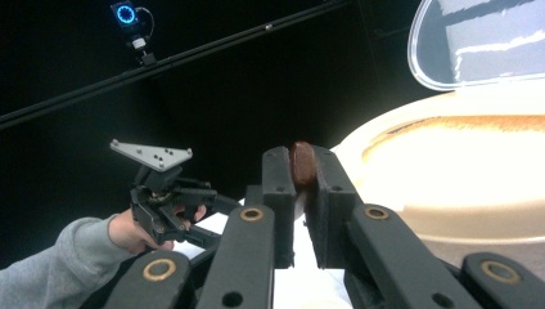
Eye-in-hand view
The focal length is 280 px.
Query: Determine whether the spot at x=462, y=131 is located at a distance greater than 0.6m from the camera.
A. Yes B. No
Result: B
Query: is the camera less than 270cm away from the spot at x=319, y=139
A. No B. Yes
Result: B
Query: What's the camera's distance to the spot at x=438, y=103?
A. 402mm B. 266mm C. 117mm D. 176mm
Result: B
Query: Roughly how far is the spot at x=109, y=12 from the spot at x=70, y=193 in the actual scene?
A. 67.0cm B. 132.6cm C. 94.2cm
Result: A
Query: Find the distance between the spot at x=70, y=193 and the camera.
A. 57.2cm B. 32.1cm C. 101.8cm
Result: C
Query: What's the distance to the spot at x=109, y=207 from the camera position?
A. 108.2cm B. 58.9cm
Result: A
